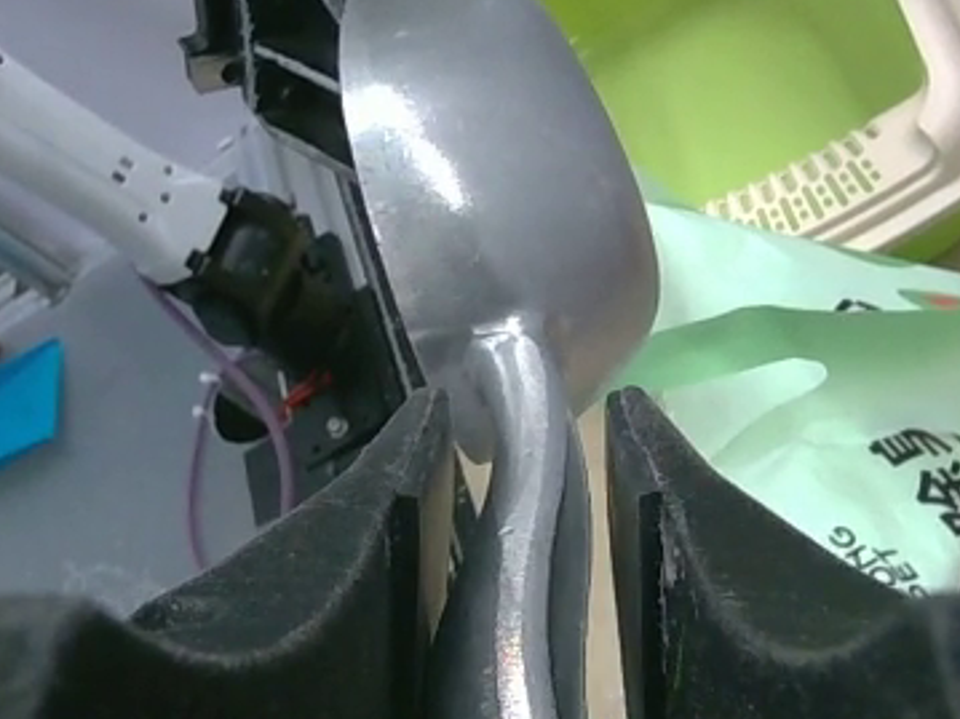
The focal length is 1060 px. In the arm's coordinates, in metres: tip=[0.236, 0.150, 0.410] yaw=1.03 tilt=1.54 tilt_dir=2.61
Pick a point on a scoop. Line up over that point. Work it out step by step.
Scoop: pixel (504, 204)
Going straight down, the gripper lands at: (533, 403)
Offset right in the image ≈ 0.002 m
Offset up in the image ≈ 0.028 m
Image right, in the arm's axes = (cos(yaw), sin(yaw)) = (cos(1.03), sin(1.03)) = (0.515, 0.857)
Image up, in the arm's axes = (-sin(yaw), cos(yaw)) = (-0.857, 0.515)
Move = offset right × image right + offset up × image up = 0.002 × (0.515, 0.857) + 0.028 × (-0.857, 0.515) = (-0.023, 0.016) m
Goal = tip + move = (0.236, 0.150) + (-0.023, 0.016) = (0.213, 0.166) m
Length of the move = √((-0.023)² + 0.016²) = 0.028 m
Lined up before moving (within 0.02 m)? 0.028 ≥ 0.02, so no
